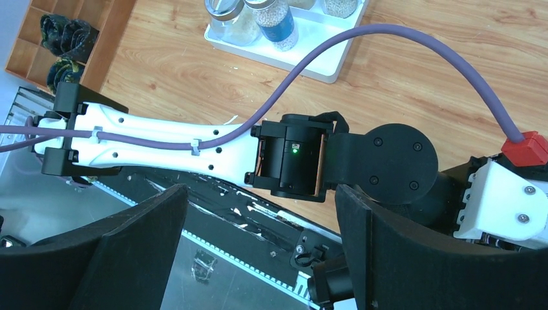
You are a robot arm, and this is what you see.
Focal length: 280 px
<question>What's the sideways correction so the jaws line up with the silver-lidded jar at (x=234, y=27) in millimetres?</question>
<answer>Left: 60 mm</answer>
